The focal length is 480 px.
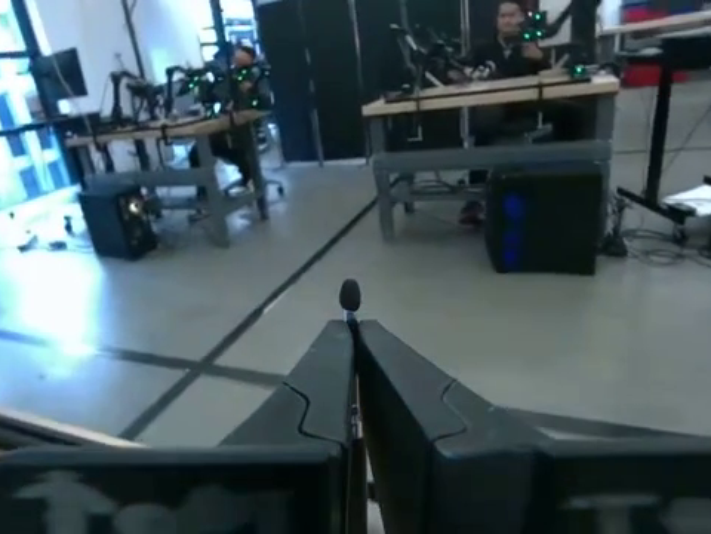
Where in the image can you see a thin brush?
(350, 303)

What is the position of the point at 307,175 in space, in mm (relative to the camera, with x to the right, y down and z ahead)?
(-499, -922, 4835)

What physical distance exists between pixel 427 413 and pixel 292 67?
16.569 feet

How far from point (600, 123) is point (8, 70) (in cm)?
509.3

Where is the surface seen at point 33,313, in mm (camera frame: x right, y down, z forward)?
(-1828, 265, 2567)

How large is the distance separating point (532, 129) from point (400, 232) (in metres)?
0.99

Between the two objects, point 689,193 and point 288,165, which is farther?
point 288,165

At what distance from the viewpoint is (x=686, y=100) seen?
193.85 inches

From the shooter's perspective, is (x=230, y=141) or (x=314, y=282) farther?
(x=230, y=141)

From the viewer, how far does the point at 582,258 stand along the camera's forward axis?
2353 millimetres

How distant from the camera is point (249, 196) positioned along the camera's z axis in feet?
11.71

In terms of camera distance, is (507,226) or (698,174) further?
(698,174)

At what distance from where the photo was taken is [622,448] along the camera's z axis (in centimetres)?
3.8

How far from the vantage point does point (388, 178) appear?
2.84 m

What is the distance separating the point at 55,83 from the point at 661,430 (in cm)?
424.6

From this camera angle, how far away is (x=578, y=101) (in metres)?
2.40

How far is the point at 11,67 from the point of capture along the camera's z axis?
435.6cm

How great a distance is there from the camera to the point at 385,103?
2.64 m
